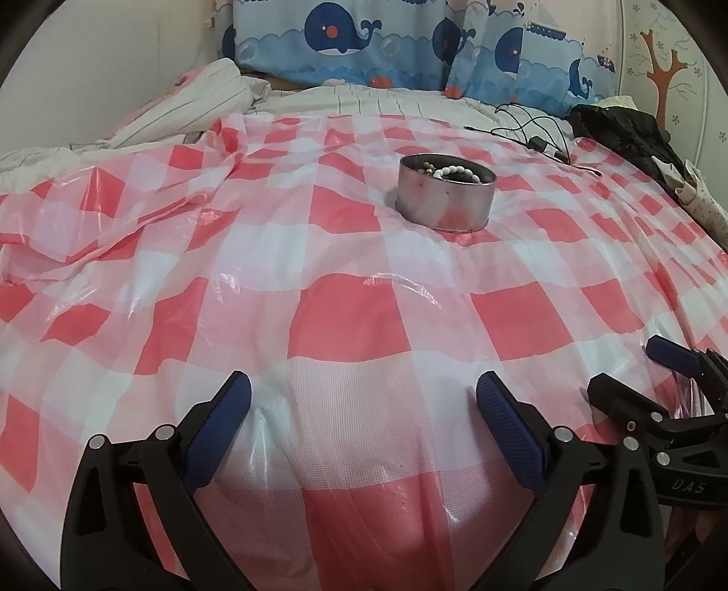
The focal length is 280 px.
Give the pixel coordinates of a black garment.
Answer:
(624, 132)

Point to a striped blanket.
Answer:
(191, 108)

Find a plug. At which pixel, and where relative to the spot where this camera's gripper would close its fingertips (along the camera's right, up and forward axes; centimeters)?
(537, 145), offset (47.3, 44.4, 43.7)

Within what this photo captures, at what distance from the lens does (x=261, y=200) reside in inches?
8.33

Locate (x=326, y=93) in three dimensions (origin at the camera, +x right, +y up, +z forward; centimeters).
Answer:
(-10.9, 63.1, 70.3)

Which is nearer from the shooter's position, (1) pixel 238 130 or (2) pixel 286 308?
(2) pixel 286 308

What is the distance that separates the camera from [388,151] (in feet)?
1.281

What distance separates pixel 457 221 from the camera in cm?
23.6

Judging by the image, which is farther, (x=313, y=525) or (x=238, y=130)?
(x=238, y=130)

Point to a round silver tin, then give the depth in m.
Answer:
[445,198], 0.224 m

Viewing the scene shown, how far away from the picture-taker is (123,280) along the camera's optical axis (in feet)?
0.556

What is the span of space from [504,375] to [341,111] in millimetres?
755

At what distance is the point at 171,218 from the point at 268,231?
0.370ft

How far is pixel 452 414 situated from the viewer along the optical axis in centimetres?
11.1

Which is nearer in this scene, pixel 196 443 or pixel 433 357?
pixel 196 443

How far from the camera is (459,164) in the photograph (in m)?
0.277

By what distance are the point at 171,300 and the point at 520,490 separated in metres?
0.216

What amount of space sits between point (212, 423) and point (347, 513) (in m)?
0.058

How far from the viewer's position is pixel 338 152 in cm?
31.7

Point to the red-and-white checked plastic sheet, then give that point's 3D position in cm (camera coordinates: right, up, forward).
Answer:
[355, 318], at (-0.3, -1.1, 14.6)

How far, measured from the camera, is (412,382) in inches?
4.79

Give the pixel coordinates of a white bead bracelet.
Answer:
[457,169]

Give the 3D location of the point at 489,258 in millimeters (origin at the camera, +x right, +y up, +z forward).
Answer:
(99, 29, 202)
